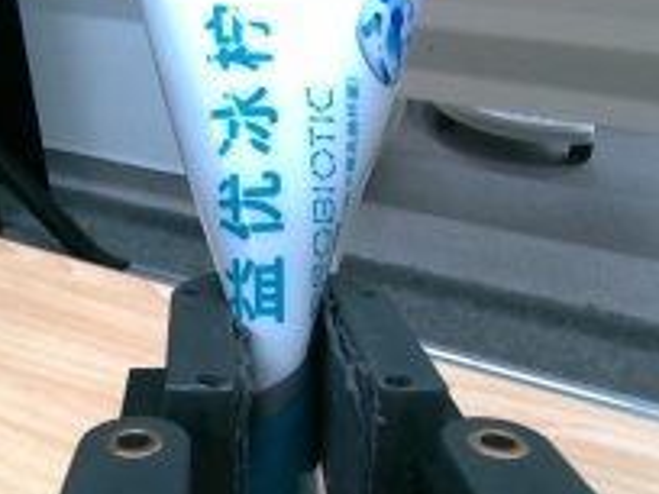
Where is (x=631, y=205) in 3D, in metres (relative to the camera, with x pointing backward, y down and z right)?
(-1.671, -0.088, 0.648)

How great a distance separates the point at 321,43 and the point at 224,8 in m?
0.012

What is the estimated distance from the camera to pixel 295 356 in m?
0.092

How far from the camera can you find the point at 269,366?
0.091 m

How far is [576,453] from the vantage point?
0.366 m

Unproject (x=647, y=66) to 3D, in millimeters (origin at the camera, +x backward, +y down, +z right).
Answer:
(-1197, -277, 483)

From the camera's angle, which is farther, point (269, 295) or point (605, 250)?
point (605, 250)

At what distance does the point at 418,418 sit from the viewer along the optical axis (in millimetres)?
77

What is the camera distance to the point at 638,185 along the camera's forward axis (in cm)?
173.9

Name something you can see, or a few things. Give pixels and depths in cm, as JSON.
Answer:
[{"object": "white toothpaste tube", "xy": [282, 143], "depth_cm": 8.6}]

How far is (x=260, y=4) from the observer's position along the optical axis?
82 mm

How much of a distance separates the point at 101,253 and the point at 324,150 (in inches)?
54.74

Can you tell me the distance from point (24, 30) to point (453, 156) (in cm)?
104.5

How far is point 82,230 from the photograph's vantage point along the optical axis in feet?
4.554

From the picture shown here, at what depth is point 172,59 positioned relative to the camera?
0.083 metres

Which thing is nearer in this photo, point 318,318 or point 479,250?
point 318,318

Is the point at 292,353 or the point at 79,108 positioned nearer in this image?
the point at 292,353
